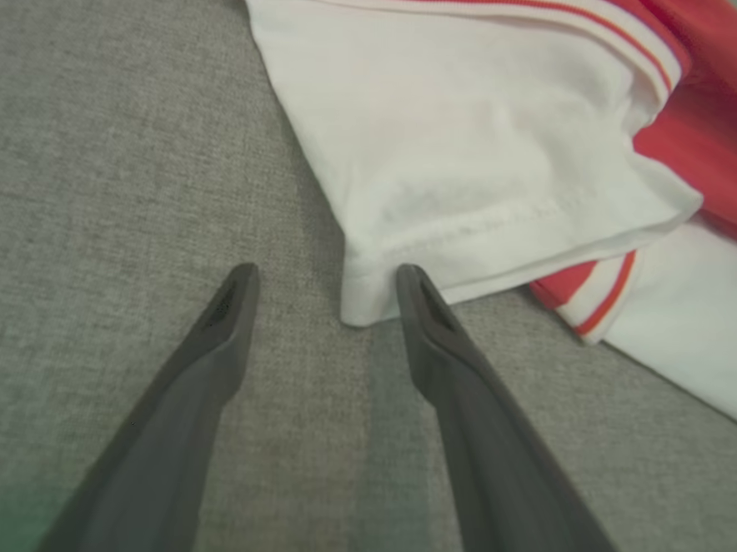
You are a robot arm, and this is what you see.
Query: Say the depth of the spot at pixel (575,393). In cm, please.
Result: About 12.0 centimeters
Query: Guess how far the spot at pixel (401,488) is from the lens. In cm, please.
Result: About 9.2 centimeters
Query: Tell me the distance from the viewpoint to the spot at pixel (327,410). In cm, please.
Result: About 9.1 centimeters
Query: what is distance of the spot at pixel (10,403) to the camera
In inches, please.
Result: About 2.6 inches
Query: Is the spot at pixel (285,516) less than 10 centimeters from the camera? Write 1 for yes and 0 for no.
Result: 1
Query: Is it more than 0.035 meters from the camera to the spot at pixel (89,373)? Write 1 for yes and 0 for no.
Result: 1
